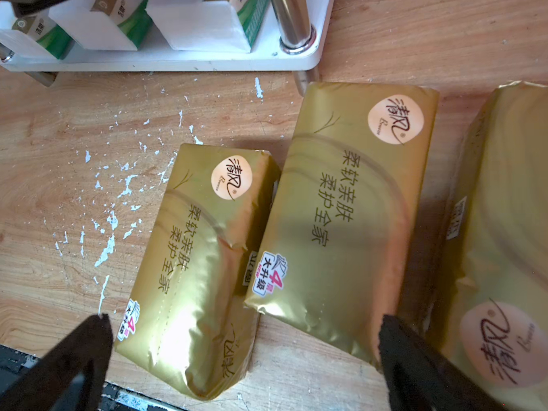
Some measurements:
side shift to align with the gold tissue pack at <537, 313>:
right 0.126 metres
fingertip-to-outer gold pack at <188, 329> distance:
0.094 metres
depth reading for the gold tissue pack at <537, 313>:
0.118 metres
